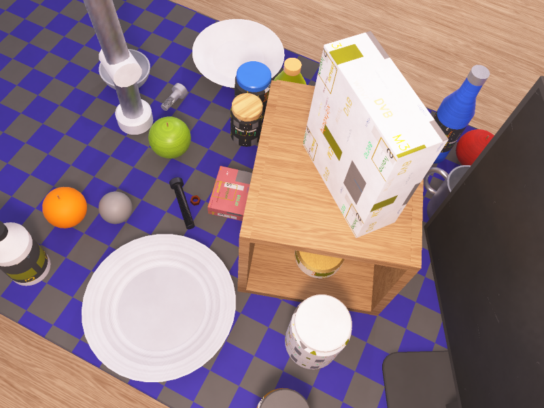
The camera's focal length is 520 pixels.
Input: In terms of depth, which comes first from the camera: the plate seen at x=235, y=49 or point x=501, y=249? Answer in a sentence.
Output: Comparing the plate seen at x=235, y=49 with point x=501, y=249, the nearer to the camera is point x=501, y=249.
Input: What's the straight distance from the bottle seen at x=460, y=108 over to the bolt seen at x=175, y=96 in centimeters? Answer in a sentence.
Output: A string stretched from the bottle seen at x=460, y=108 to the bolt seen at x=175, y=96 would measure 53.9cm.
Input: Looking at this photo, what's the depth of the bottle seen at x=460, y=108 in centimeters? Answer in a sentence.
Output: The depth of the bottle seen at x=460, y=108 is 88.5cm.
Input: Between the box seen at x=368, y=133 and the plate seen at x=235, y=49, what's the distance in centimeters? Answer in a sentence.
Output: As the crow flies, the box seen at x=368, y=133 to the plate seen at x=235, y=49 is 65.5cm.
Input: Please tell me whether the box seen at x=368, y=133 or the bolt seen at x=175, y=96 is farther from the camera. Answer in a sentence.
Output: Between the box seen at x=368, y=133 and the bolt seen at x=175, y=96, the object deeper in the scene is the bolt.
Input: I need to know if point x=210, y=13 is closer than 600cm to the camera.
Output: yes
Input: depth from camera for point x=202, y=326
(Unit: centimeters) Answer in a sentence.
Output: In this image, the depth of point x=202, y=326 is roughly 83.6cm.
